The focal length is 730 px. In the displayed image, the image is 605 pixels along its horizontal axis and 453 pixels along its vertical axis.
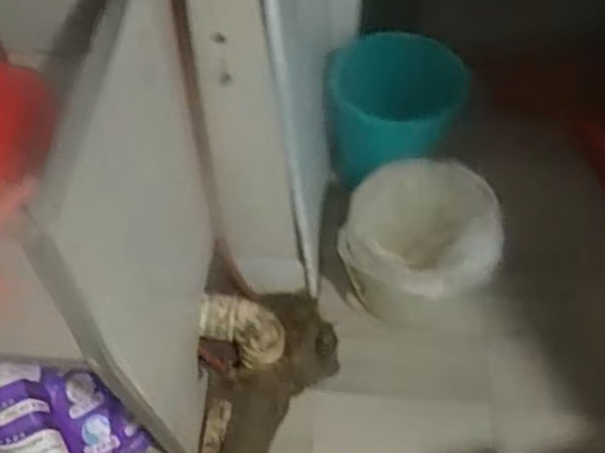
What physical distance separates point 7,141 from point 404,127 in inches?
37.38

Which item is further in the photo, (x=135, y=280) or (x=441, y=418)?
(x=441, y=418)

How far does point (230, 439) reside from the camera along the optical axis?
1234 millimetres

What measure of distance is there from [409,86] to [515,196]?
1.135 ft

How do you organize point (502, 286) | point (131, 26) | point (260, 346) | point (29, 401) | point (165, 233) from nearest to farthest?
1. point (131, 26)
2. point (29, 401)
3. point (165, 233)
4. point (260, 346)
5. point (502, 286)

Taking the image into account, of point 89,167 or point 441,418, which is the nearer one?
point 89,167

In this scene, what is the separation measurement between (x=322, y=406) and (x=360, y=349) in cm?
13.4

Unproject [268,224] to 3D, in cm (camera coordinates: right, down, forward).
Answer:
(-5.9, -0.3, 123.6)

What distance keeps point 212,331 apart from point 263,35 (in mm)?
525

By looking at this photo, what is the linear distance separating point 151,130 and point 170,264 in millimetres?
225

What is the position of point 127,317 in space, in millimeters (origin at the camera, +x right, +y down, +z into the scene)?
(-283, 147, 1154)

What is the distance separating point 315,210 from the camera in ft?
5.083

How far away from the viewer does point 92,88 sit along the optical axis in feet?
2.950

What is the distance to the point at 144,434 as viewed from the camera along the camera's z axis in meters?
1.064

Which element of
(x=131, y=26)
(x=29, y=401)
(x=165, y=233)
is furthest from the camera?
(x=165, y=233)

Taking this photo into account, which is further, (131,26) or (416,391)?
(416,391)

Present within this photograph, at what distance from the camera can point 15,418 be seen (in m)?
0.997

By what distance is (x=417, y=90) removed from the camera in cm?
151.8

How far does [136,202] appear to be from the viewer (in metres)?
1.087

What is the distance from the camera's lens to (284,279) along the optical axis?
1.350 metres

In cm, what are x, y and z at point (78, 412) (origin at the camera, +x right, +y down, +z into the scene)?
(-32.3, 26.8, 101.6)

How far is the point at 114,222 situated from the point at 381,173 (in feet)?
1.769

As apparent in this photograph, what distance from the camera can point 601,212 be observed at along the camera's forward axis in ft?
5.545
